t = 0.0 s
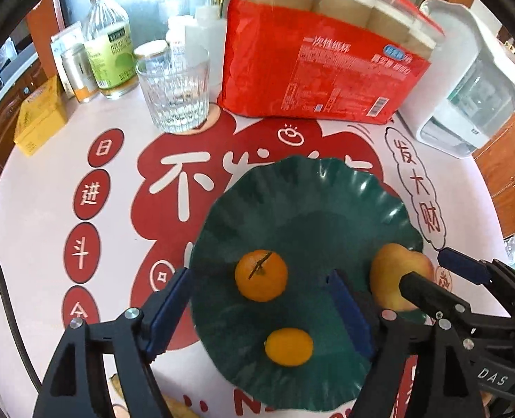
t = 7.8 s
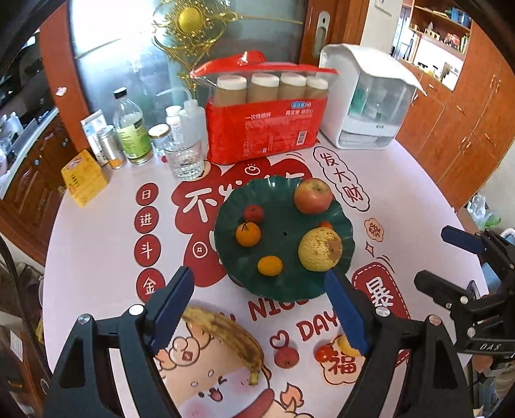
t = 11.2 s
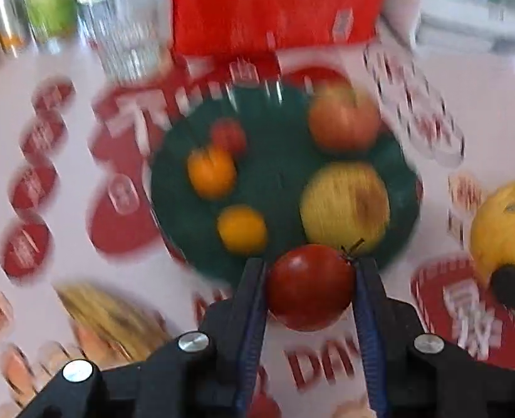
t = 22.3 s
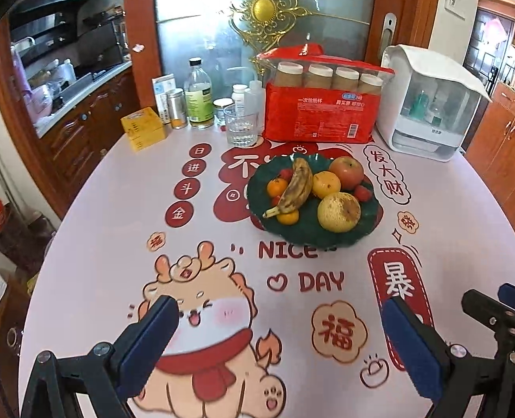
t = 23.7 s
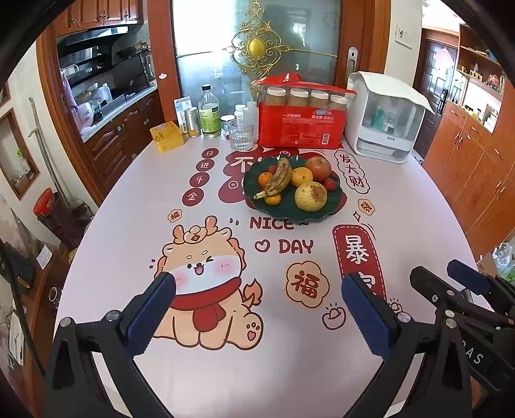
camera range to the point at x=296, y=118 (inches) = 20.8
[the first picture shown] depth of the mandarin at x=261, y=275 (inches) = 5.7
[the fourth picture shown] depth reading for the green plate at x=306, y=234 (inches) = 15.2
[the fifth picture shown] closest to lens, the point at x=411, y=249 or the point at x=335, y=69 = point at x=411, y=249
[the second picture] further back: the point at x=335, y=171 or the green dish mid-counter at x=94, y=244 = point at x=335, y=171
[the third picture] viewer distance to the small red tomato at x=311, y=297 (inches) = 4.3
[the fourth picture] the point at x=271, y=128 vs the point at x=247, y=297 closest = point at x=247, y=297
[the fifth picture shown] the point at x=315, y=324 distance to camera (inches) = 11.2
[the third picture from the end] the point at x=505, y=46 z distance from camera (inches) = 19.9
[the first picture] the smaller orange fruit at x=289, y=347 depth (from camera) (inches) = 5.1
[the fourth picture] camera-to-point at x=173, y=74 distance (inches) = 24.9
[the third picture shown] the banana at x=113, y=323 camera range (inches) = 9.6
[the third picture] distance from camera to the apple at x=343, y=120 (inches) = 13.2
